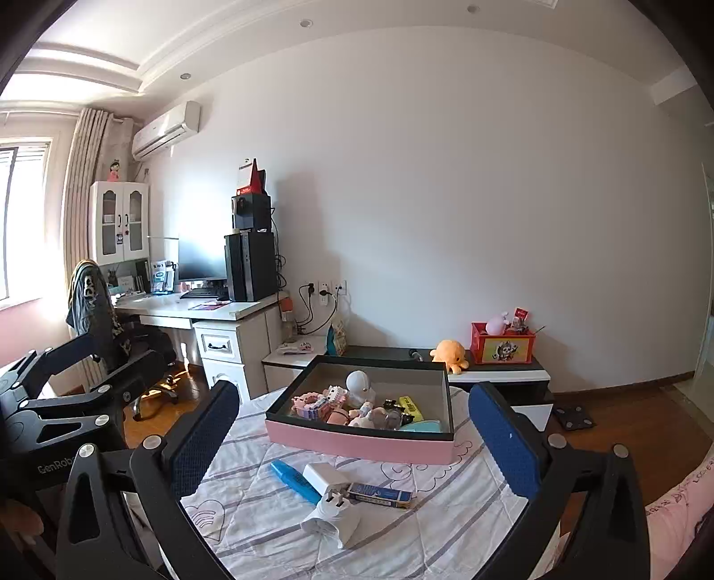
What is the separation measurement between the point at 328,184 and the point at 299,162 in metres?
0.255

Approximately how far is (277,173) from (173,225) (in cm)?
105.5

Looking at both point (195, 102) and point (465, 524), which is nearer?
point (465, 524)

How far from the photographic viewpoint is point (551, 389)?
1.416 meters

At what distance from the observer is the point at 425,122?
51.28 inches

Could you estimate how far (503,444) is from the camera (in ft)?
0.244

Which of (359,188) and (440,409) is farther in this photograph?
(359,188)

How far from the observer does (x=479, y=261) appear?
4.588 ft

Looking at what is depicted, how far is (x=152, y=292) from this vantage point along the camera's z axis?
193.8 cm

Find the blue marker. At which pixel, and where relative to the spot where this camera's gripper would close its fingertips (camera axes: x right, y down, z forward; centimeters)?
(295, 475), offset (-7.6, 18.9, 18.0)

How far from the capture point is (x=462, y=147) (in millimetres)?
1286

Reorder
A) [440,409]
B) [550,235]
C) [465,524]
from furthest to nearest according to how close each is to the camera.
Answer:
[550,235] > [440,409] > [465,524]

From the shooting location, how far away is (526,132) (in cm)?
115.5

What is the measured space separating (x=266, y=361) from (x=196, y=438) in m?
1.393

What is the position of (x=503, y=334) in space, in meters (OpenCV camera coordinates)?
(0.775, 0.150, 1.258)

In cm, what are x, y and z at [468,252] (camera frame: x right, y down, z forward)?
(64.2, -29.4, 140.3)

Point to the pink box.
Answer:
(357, 440)

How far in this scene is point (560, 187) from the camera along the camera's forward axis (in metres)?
1.176

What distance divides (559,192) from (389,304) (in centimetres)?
127.5
